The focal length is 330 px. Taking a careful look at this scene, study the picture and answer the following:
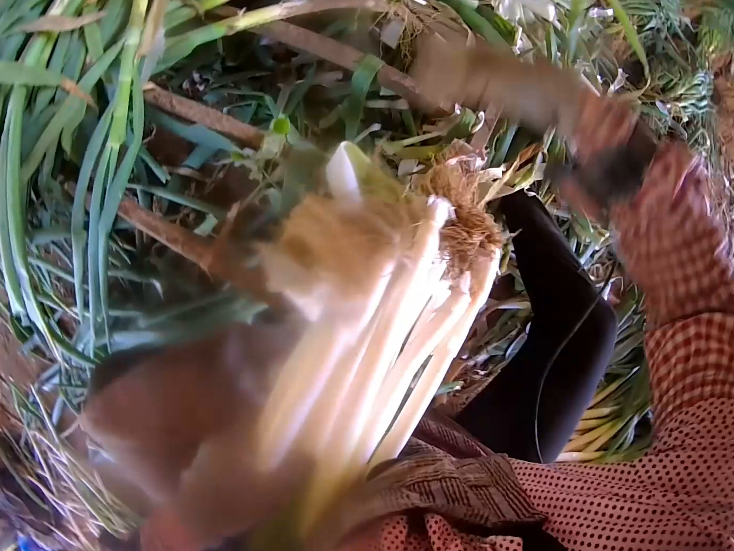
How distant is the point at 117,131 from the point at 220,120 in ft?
0.469

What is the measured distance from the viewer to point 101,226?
1.130ft

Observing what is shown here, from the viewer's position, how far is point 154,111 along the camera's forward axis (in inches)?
14.47

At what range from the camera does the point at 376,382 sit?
0.807ft

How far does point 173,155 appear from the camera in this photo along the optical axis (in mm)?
599

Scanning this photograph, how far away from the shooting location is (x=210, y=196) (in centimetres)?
61.6

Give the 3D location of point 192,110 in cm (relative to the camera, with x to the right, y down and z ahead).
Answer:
(-23.4, -22.9, 35.9)

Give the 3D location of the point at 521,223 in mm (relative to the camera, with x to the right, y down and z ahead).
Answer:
(277, -95, 532)

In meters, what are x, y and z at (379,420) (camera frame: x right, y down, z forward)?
(0.011, 0.119, 0.250)

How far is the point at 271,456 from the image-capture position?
0.211 meters

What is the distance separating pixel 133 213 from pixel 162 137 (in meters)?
0.380

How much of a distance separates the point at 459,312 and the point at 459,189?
0.165 metres

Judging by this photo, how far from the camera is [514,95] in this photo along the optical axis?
17.3cm

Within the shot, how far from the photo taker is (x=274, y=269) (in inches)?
9.37

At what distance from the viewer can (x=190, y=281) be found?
645 millimetres
